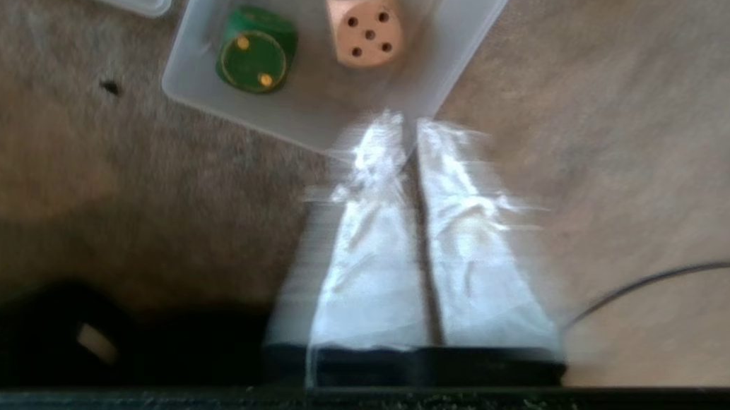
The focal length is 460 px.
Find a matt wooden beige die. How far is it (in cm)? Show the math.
Location: (362, 5)
Endpoints: (331, 32), (401, 19)
Apparent span = sqrt((401 - 331)^2 + (32 - 19)^2) = 71 px
True span: about 5.0 cm
Depth = focal length * true span / apparent span = 460 * 5.0 / 71 = 32.4 cm
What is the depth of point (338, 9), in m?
0.320
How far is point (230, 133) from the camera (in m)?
0.415
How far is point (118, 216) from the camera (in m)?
0.446
